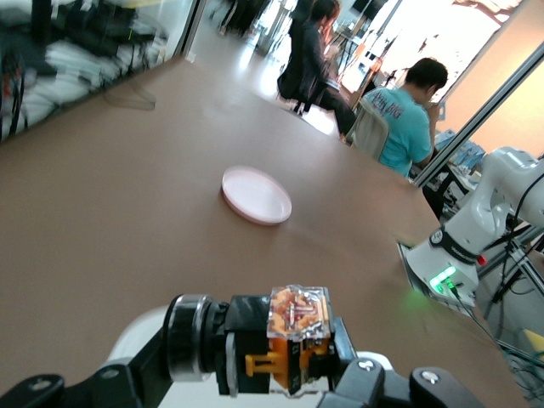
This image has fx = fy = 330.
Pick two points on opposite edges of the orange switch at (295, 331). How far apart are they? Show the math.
Actual size ~ 4.1 cm
Edges: (276, 380), (314, 287)
Apparent size = sqrt((314 - 276)**2 + (380 - 287)**2) = 100 px
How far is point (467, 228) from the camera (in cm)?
83.4
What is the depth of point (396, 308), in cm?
78.1
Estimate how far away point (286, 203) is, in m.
0.85
